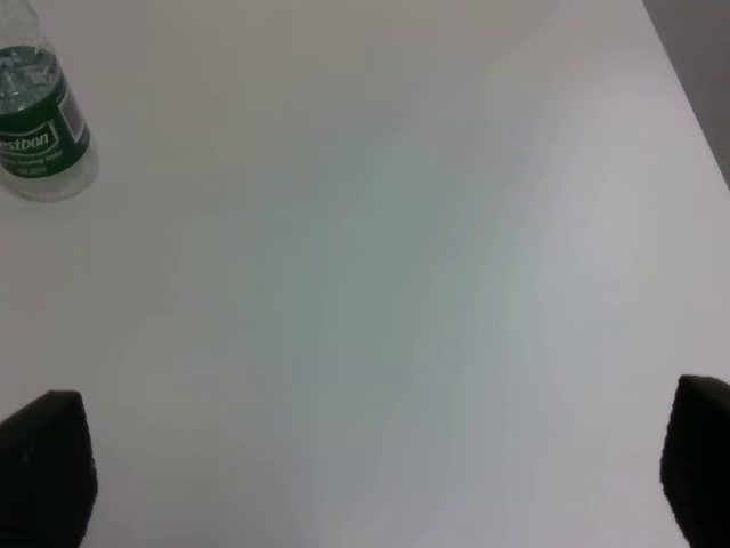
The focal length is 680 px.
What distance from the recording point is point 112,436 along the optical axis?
0.33 metres

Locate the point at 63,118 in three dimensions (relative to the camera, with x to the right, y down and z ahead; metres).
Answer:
(-0.152, -0.081, 0.354)

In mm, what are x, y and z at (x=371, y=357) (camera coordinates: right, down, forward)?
(5, 42, 365)

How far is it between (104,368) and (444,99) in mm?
284

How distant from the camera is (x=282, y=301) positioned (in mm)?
379

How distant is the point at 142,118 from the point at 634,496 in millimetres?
360

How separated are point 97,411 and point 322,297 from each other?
0.420 ft

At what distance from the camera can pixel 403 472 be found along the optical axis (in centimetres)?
33.2

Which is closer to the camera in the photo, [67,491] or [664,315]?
[67,491]

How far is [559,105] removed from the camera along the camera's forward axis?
48.6cm

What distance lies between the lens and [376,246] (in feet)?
1.33

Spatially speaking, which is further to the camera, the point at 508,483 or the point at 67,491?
the point at 508,483

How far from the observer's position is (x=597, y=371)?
14.52 inches

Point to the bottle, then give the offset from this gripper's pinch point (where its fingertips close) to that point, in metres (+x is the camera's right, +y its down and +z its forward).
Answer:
(34, 131), offset (-0.167, -0.103, 0.226)

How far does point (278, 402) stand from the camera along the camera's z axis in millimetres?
347

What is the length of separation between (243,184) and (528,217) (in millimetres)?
177

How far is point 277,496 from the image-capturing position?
322mm

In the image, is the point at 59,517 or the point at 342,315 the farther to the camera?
the point at 342,315
